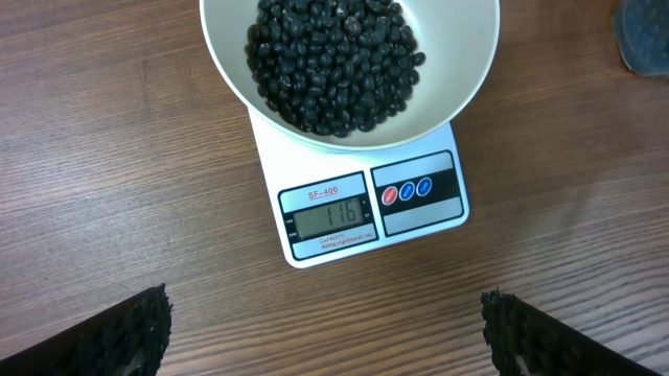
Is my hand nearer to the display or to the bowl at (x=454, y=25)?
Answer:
the display
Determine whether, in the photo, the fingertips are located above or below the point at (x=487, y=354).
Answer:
above
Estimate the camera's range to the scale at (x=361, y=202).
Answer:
26.3 centimeters
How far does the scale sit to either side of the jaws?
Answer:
right: 2.0 centimeters
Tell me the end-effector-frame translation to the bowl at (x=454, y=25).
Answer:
right: 8.0 centimeters, up: 7.1 centimeters, forward: 18.2 centimeters
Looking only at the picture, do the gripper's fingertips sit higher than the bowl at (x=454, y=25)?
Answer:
no
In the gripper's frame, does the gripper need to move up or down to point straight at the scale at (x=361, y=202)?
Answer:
down
